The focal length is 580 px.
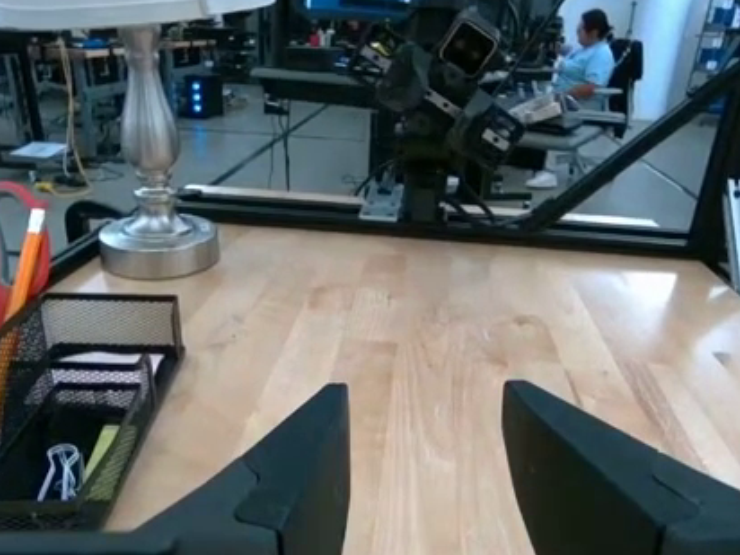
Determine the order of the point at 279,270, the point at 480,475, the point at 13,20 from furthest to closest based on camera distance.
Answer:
1. the point at 279,270
2. the point at 13,20
3. the point at 480,475

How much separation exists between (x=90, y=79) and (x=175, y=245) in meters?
4.603

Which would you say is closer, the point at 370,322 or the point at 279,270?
the point at 370,322

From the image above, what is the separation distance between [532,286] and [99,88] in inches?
185.01

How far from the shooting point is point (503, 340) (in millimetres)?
517

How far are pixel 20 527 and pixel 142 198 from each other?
405mm

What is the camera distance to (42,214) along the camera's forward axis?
1.071ft

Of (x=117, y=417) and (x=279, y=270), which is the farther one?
(x=279, y=270)

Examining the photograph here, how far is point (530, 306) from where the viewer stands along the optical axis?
22.95 inches

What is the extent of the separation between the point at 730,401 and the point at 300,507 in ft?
1.563

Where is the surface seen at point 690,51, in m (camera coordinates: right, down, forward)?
(2.548, -1.797, 4.658)

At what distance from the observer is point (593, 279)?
65.5 centimetres

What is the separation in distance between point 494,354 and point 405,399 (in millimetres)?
107

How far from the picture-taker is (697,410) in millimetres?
428

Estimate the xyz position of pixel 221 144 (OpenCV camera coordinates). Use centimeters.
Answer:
(-124.7, -111.4, 493.1)

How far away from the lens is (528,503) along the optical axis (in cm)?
9.1

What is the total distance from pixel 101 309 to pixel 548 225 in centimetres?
54.0

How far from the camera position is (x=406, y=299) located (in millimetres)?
584

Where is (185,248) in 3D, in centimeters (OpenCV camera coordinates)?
(-19.4, -3.0, 61.3)

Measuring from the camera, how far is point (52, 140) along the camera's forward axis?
13.755 ft

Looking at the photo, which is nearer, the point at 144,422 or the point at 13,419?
the point at 13,419

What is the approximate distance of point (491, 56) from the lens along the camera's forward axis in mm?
582

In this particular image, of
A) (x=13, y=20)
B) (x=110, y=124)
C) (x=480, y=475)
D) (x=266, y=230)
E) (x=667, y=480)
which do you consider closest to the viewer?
(x=667, y=480)
